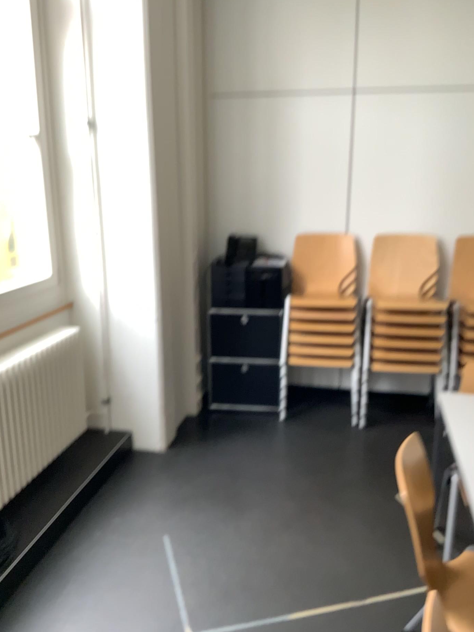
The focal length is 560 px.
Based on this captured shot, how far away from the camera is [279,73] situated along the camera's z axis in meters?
3.72

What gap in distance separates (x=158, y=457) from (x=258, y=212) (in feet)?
6.07

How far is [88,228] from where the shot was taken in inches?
123

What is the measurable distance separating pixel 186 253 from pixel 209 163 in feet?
2.84

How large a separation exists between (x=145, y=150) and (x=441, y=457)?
6.88ft

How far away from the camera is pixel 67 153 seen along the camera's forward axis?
2.96m

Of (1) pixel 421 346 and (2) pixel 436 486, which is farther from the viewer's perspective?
(1) pixel 421 346

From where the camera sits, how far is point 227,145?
12.9 feet

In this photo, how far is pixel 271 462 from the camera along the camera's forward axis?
10.3ft

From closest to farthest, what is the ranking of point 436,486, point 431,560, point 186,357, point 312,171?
point 431,560, point 436,486, point 186,357, point 312,171

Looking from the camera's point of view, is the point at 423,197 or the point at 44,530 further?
the point at 423,197

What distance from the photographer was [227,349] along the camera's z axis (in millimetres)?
3864

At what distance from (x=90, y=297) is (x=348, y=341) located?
161 centimetres

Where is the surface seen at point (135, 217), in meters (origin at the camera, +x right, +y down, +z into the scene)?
(-0.56, -0.54, 3.03)

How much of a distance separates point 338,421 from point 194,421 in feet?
3.10

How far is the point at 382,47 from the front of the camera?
11.7 ft

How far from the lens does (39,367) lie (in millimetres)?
2583

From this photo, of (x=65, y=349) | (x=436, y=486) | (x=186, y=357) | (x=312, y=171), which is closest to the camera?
(x=436, y=486)

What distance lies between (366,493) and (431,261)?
5.53 ft

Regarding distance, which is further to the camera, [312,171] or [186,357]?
[312,171]

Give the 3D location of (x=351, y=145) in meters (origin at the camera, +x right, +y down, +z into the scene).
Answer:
(0.77, -1.14, 3.74)

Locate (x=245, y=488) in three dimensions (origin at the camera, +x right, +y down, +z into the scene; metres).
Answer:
(0.05, 0.89, 2.88)

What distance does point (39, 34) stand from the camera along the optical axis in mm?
2724
